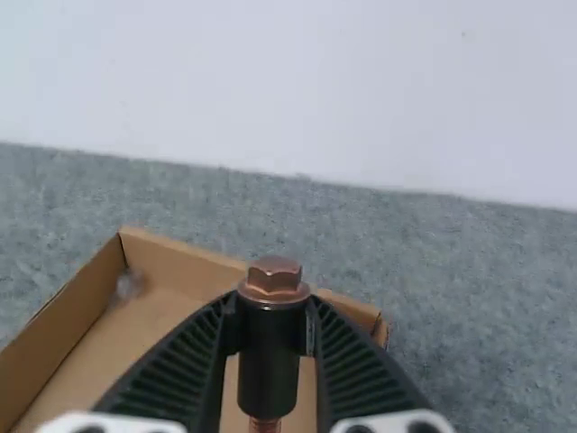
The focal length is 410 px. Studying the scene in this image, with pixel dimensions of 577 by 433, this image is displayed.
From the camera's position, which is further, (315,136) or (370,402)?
(315,136)

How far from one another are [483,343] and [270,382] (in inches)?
8.48

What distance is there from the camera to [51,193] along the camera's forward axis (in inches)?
13.84

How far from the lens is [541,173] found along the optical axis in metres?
0.355

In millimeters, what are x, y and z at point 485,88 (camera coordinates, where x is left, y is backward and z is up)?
(-148, -301, 92)

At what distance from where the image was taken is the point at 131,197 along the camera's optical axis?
354 mm

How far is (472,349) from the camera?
0.279 metres

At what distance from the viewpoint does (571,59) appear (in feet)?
0.924

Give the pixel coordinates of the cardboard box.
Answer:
[68, 302]

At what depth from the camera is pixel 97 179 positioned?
368 millimetres

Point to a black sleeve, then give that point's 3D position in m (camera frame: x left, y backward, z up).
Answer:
(269,346), at (0.004, -0.118, -0.038)

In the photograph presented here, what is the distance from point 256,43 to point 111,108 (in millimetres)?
149

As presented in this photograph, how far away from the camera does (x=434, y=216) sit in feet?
1.170

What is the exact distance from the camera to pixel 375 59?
0.300 m

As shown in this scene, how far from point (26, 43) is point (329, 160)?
0.878ft

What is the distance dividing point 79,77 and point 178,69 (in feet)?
0.295

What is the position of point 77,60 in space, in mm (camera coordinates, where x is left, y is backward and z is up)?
(168, -335, 125)

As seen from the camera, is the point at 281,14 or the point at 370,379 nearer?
the point at 370,379
